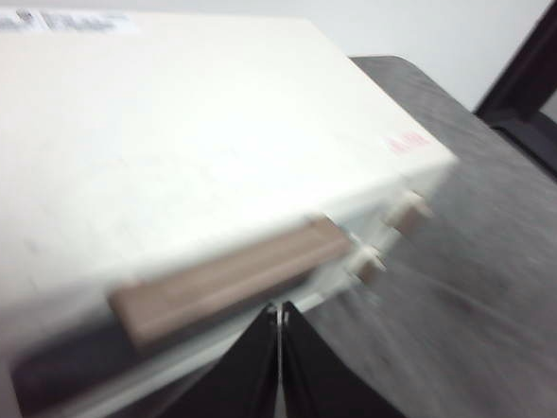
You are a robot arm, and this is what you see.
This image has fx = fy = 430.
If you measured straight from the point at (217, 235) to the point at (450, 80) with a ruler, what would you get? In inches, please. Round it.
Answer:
Roughly 53 inches.
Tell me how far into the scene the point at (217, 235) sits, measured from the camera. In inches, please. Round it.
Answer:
Roughly 8 inches.
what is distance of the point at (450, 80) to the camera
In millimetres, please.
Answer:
Roughly 1362 millimetres.
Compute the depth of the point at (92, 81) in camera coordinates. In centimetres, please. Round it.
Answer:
Roughly 25 centimetres.
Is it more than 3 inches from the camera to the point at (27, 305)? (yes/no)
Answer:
Yes.
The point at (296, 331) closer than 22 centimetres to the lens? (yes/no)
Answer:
Yes.
